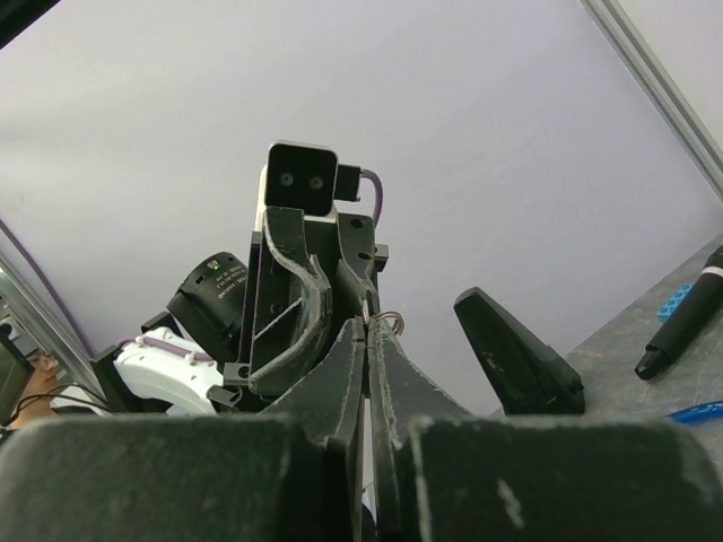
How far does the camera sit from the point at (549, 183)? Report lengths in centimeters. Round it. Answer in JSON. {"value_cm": 80}
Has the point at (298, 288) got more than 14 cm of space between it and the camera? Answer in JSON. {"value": true}
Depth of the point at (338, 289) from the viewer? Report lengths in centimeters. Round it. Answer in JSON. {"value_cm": 22}
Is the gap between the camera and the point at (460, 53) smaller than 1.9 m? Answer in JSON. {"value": true}
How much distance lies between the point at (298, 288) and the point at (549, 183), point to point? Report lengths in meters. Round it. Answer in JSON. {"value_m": 0.69}
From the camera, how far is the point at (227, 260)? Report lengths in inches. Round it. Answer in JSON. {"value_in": 14}
